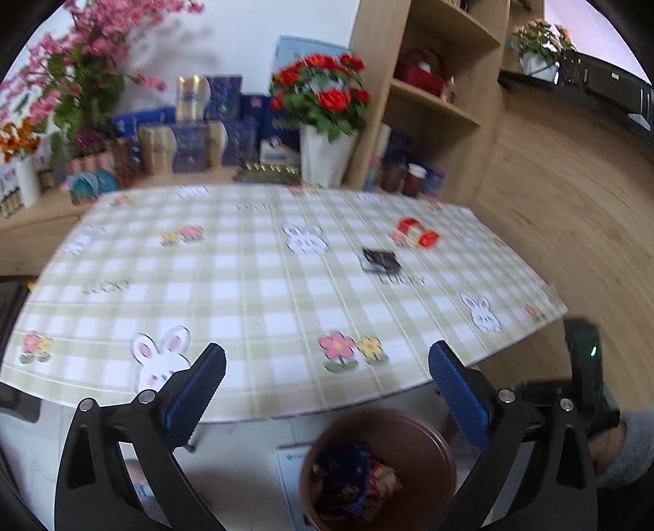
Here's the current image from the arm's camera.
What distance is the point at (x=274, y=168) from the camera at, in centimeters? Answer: 82.9 cm
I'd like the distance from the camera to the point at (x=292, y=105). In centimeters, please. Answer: 54.9 cm
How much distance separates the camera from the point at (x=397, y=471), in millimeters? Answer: 410 mm
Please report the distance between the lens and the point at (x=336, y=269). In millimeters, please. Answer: 394 mm
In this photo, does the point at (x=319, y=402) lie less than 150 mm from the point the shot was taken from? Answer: no
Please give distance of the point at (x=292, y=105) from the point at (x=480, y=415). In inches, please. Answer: 27.4 in
